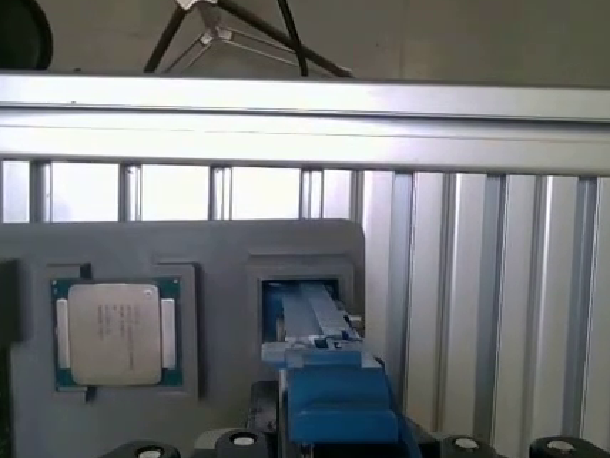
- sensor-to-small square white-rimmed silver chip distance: 0.227 meters
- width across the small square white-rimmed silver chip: 0.037 meters
